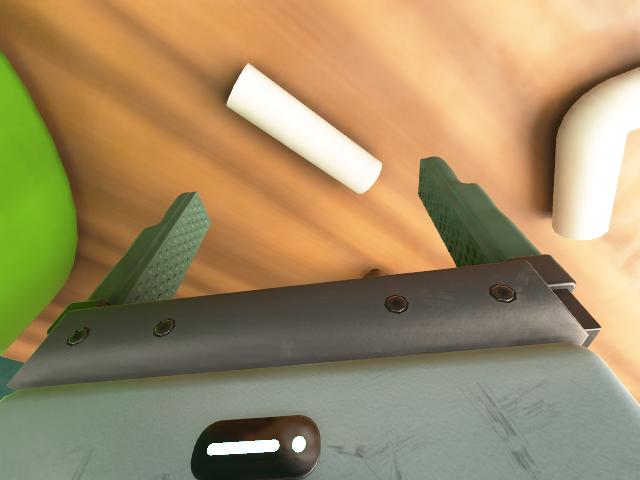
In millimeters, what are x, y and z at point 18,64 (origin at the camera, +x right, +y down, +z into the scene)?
(-161, -94, 157)

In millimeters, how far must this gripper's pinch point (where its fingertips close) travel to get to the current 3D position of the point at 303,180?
51

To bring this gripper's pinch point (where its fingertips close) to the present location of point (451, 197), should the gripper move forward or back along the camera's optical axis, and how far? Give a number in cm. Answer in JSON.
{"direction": "back", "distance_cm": 4.1}

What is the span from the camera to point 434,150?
186 mm

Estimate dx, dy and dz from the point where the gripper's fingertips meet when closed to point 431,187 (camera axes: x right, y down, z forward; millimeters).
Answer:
(53, 2, -26)

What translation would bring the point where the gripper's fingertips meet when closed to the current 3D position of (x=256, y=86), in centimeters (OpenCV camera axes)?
(-2.5, -5.1, -0.6)

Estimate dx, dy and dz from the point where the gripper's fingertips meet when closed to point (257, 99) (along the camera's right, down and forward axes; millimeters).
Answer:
(-25, -46, -5)

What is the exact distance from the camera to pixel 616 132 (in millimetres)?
151

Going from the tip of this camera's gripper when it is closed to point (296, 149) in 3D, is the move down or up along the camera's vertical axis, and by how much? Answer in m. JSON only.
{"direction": "up", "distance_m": 0.026}

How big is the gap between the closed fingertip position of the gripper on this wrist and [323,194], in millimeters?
56

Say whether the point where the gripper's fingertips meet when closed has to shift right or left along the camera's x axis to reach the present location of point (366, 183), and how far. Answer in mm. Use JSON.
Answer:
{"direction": "right", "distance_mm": 34}

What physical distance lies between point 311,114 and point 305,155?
0.071ft

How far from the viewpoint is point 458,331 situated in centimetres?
5.3

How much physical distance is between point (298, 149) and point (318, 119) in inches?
0.76

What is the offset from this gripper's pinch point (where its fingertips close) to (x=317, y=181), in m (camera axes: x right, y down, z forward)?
(0.004, -0.015, 0.049)

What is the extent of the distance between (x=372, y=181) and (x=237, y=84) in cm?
8.8

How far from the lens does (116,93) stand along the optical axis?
0.543 feet

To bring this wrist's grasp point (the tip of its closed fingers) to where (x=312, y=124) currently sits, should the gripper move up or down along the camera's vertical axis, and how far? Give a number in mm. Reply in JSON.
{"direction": "up", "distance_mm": 37}

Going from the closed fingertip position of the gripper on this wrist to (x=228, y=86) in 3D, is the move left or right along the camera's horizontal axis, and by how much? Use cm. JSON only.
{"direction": "left", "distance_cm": 4.5}

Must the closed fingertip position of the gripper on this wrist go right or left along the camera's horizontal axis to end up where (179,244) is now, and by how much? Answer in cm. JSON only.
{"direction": "left", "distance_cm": 5.5}
